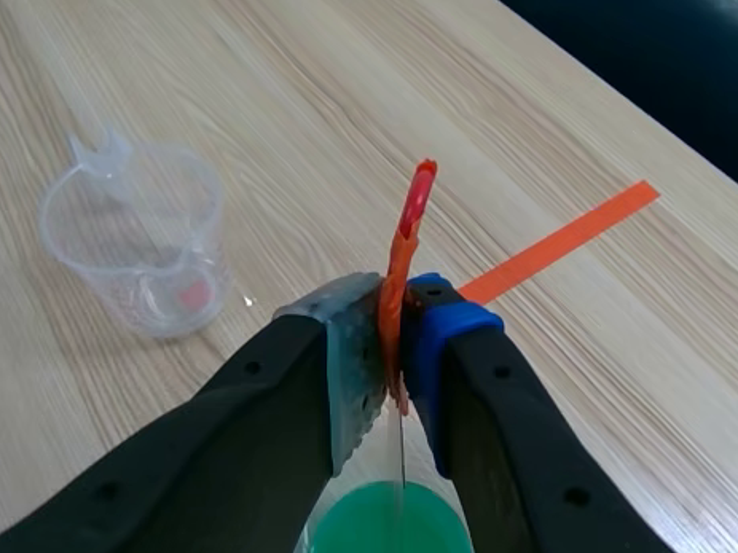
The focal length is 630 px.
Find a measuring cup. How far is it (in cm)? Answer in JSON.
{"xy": [131, 219], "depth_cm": 43.2}
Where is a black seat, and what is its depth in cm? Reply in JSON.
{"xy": [737, 78], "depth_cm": 52.1}
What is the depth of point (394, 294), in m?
0.121
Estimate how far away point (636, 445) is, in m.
0.370
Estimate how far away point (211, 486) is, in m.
0.072
